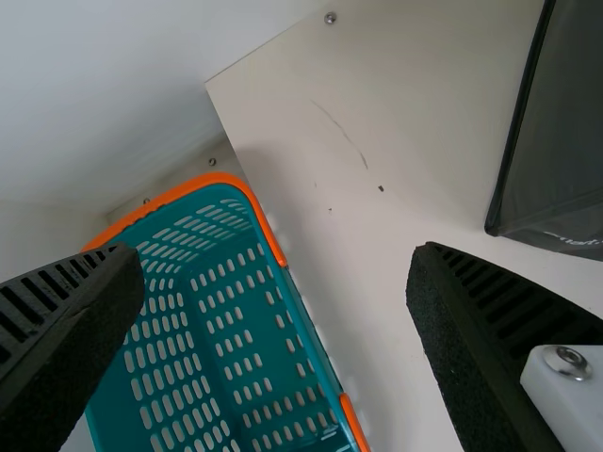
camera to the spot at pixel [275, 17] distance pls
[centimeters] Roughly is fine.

41 cm

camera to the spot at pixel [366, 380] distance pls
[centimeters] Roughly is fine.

37 cm

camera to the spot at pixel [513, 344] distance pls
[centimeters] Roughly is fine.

7 cm

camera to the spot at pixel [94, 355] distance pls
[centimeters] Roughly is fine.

9 cm

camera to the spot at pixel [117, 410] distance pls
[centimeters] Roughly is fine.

40 cm

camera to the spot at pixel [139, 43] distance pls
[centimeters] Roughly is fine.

37 cm

